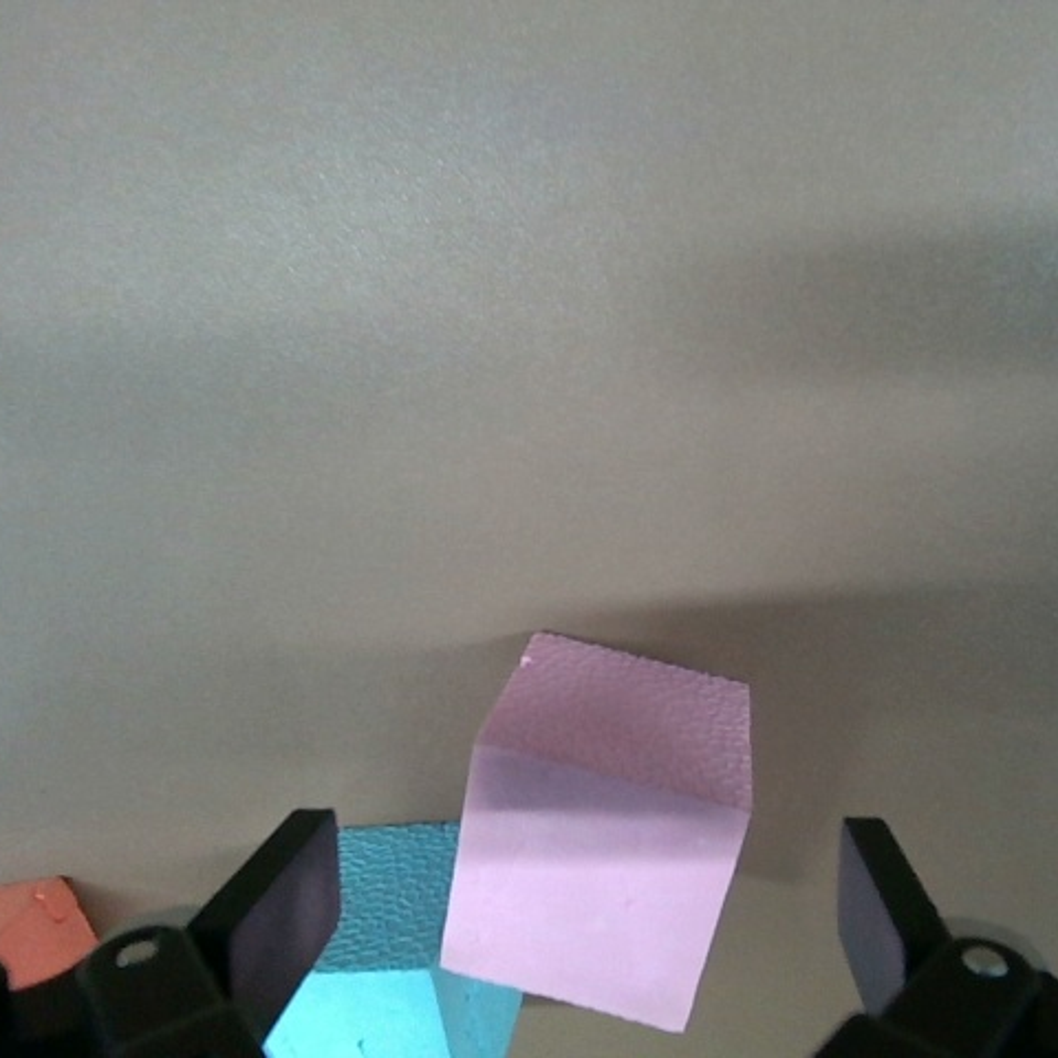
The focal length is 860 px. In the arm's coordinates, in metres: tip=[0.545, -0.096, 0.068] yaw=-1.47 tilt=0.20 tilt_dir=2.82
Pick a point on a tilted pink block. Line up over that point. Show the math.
Tilted pink block: at (605, 849)
Going straight down, the gripper lands at: (601, 812)
Error right in the image ≈ 0.000 m
Error up in the image ≈ -0.009 m
Image right, in the arm's axes = (cos(yaw), sin(yaw)) = (cos(-1.47), sin(-1.47)) = (0.101, -0.995)
Image up, in the arm's axes = (-sin(yaw), cos(yaw)) = (0.995, 0.101)
Move = error right * image right + error up * image up = 0.000 * (0.101, -0.995) + (-0.009) * (0.995, 0.101) = (-0.009, -0.001) m
New position = tip + move = (0.545, -0.096) + (-0.009, -0.001) = (0.536, -0.097) m
Length of the move = sqrt((-0.009)^2 + (-0.001)^2) = 0.009 m
Already lined up (within 0.02 m)? 0.009 < 0.02, so yes
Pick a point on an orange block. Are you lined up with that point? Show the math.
Orange block: at (9, 926)
Going straight down, the gripper lands at: (601, 812)
Error right in the image ≈ -0.187 m
Error up in the image ≈ -0.073 m
Image right, in the arm's axes = (cos(yaw), sin(yaw)) = (cos(-1.47), sin(-1.47)) = (0.101, -0.995)
Image up, in the arm's axes = (-sin(yaw), cos(yaw)) = (0.995, 0.101)
Move = error right * image right + error up * image up = -0.187 * (0.101, -0.995) + (-0.073) * (0.995, 0.101) = (-0.092, 0.179) m
New position = tip + move = (0.545, -0.096) + (-0.092, 0.179) = (0.453, 0.083) m
Length of the move = sqrt((-0.092)^2 + 0.179^2) = 0.201 m
Lined up (within 0.02 m)? 0.201 >= 0.02, so no
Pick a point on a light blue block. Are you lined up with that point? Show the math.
Light blue block: at (384, 948)
Going straight down, the gripper lands at: (601, 812)
Error right in the image ≈ -0.057 m
Error up in the image ≈ -0.047 m
Image right, in the arm's axes = (cos(yaw), sin(yaw)) = (cos(-1.47), sin(-1.47)) = (0.101, -0.995)
Image up, in the arm's axes = (-sin(yaw), cos(yaw)) = (0.995, 0.101)
Move = error right * image right + error up * image up = -0.057 * (0.101, -0.995) + (-0.047) * (0.995, 0.101) = (-0.053, 0.052) m
New position = tip + move = (0.545, -0.096) + (-0.053, 0.052) = (0.492, -0.044) m
Length of the move = sqrt((-0.053)^2 + 0.052^2) = 0.074 m
Lined up (within 0.02 m)? 0.074 >= 0.02, so no
